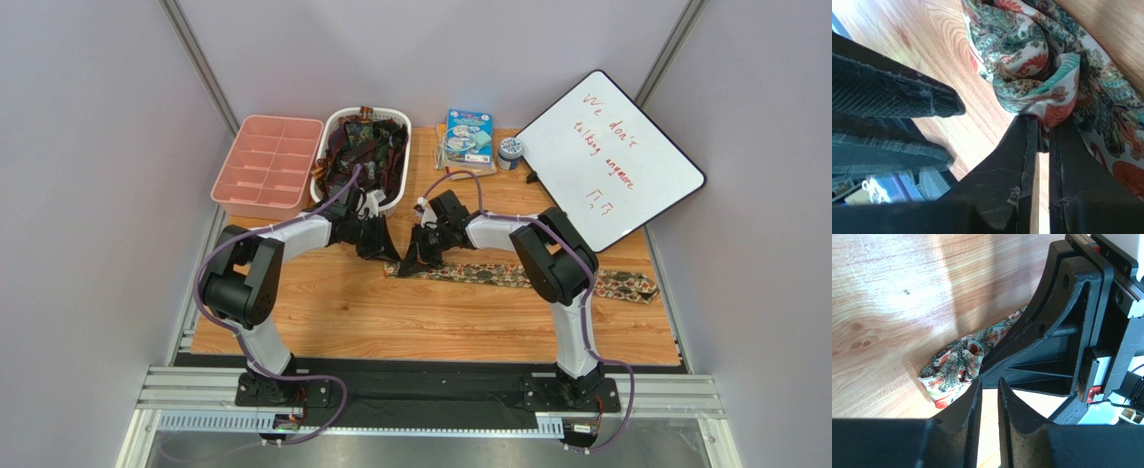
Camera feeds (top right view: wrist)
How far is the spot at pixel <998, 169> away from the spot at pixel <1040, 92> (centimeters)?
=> 3.3 cm
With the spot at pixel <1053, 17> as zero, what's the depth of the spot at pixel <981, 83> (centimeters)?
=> 8.4 cm
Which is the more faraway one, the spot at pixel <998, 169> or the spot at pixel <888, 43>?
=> the spot at pixel <888, 43>
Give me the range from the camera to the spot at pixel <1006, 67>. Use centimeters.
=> 12.6 cm
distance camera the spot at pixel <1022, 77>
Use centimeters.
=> 12.7 cm
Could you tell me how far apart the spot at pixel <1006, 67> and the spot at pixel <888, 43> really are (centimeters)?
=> 21.2 cm
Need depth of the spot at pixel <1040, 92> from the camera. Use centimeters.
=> 12.3 cm
